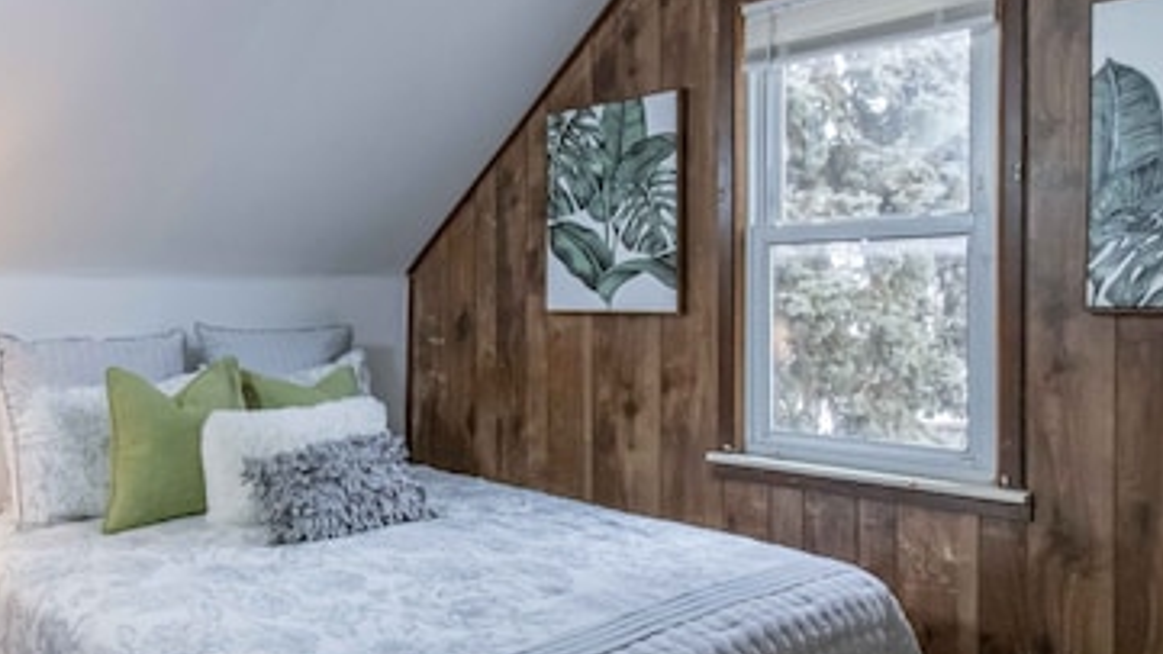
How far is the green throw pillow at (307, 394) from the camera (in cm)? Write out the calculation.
Endpoints: (241, 390), (360, 388)
Actual size ≈ 34.1 cm
Apparent size = sqrt((360 - 241)^2 + (390 - 388)^2) = 119 px
Focal length ≈ 1100 px
Depth = focal length * actual size / apparent size = 1100 * 34.1 / 119 = 315.2 cm
